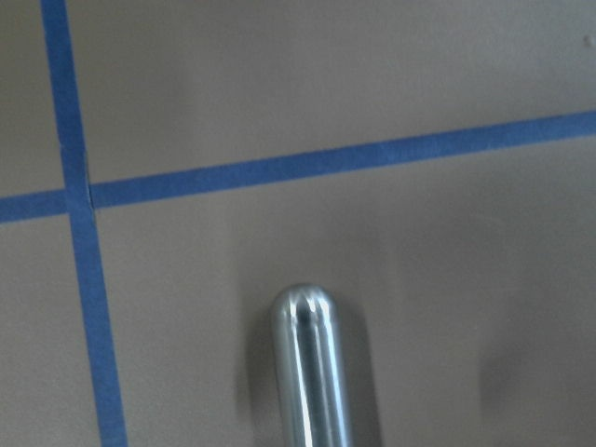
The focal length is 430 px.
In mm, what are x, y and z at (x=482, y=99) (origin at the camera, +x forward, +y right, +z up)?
(158, 67, 46)

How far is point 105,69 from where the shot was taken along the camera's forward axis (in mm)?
154

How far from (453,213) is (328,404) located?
0.263 feet

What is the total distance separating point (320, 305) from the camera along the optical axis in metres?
0.147

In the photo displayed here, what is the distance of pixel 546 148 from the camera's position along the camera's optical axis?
15.8 centimetres

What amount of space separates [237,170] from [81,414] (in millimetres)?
103

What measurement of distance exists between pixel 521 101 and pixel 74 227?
167 mm

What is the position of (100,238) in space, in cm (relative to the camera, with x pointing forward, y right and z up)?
(15.4, -7.0, -0.5)

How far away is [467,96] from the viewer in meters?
0.158

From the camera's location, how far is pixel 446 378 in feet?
0.512

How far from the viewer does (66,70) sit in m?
0.154

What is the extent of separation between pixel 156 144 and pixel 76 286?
0.058m

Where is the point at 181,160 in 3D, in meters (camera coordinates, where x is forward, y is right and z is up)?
(0.155, -0.042, 0.023)

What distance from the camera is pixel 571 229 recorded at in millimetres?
158

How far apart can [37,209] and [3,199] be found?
1.3 cm

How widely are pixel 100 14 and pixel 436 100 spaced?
0.409ft

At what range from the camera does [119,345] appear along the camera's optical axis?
0.154 meters

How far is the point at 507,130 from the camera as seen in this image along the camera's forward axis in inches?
6.23
